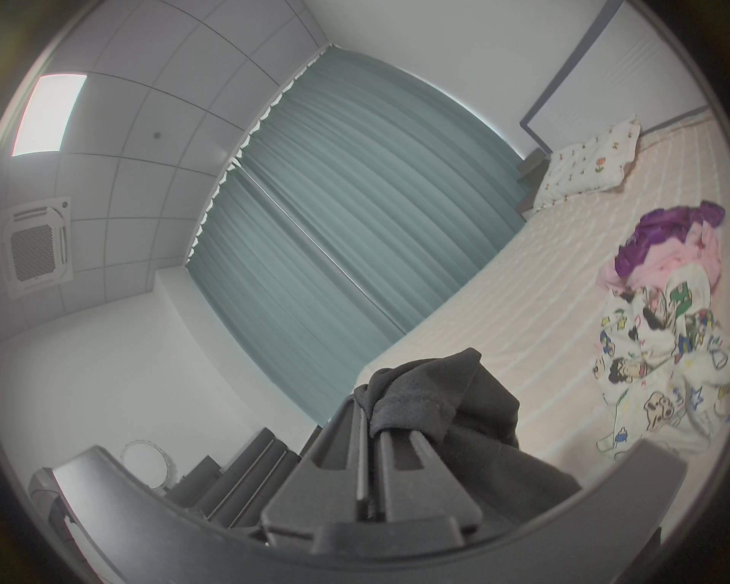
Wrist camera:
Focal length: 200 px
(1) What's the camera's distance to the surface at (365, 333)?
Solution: 1.707 m
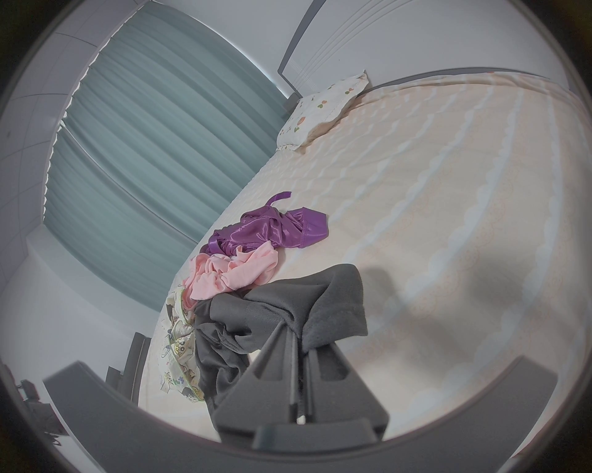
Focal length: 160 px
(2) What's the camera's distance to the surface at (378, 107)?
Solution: 0.382 m
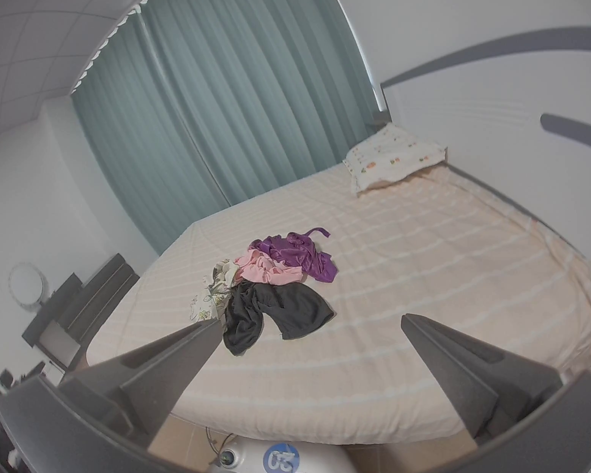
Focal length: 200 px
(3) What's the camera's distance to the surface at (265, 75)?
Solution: 1.331 m
